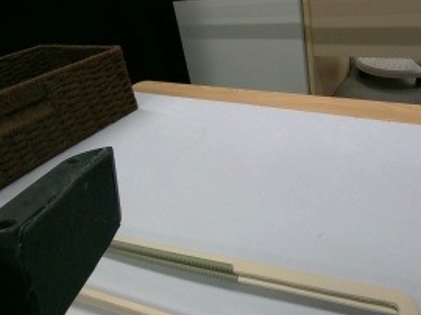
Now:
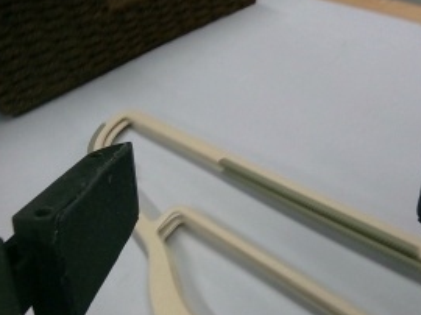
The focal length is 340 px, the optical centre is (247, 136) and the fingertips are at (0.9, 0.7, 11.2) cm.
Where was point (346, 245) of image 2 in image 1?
[185, 277]
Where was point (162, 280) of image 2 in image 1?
out of view
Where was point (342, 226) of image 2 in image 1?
[178, 264]
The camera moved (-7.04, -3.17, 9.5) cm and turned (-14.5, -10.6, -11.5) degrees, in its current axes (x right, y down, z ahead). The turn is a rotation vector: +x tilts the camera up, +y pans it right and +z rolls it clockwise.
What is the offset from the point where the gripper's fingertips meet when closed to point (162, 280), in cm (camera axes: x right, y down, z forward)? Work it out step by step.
Match in image 1: out of view, so can't triangulate
Depth ≈ 21.2 cm
Right of the camera = (x - centre x) · depth / focal length = (162 - 247) · 21.2 / 340 = -5.3 cm
Down from the camera = (y - centre y) · depth / focal length = (280 - 136) · 21.2 / 340 = 9.0 cm
Offset = (right, down, depth) - fingertips = (-5.3, 9.0, 21.2) - (0.9, 0.7, 11.2) = (-6.2, 8.3, 10.0) cm
Would closing now pinch that exact spot? no
